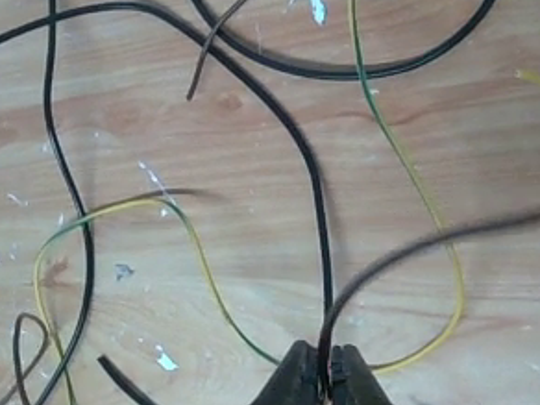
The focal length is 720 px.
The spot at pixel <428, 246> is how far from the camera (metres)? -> That's 0.21 m.
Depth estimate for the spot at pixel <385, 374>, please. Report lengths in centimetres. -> It's roughly 22 cm from the lens.
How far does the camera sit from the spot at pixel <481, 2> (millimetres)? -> Close to 202 mm.
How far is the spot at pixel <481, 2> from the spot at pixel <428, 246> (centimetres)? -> About 7 cm, straight-line.
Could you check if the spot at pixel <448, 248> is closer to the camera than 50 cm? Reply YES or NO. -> YES
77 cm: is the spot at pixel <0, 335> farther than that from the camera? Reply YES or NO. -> NO
